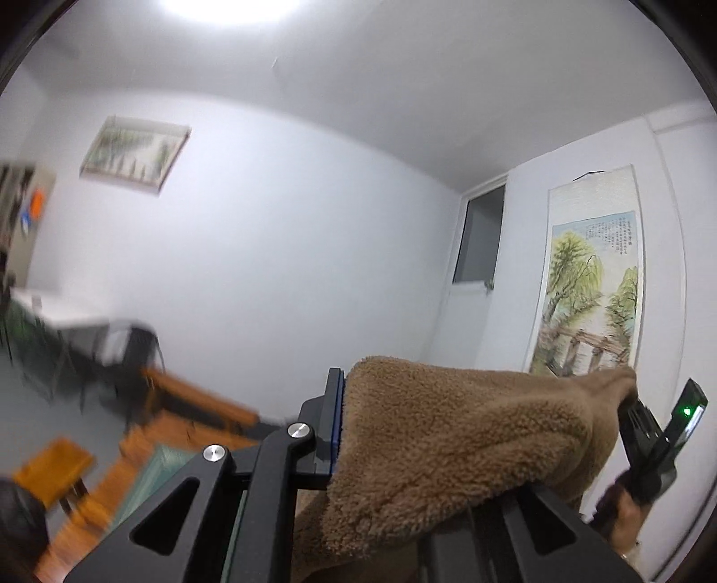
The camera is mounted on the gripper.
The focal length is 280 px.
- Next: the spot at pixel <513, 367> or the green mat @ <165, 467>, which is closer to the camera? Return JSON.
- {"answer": "green mat @ <165, 467>"}
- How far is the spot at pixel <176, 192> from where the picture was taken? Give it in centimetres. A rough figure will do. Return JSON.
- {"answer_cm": 180}
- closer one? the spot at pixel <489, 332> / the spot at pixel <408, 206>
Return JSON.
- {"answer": "spot at pixel <489, 332>"}
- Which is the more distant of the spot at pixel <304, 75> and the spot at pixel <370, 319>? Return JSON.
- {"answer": "spot at pixel <370, 319>"}
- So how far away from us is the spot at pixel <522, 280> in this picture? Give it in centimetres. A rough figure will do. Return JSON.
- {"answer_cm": 161}
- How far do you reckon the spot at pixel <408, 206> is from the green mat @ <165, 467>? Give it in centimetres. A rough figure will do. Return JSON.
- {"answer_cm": 263}
